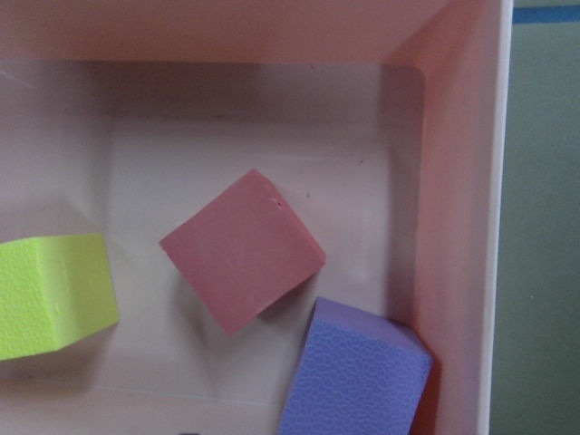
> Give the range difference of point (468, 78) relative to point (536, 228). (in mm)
-65
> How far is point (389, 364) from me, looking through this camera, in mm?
201
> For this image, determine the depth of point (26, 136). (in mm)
287
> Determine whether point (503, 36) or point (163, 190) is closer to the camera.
point (503, 36)
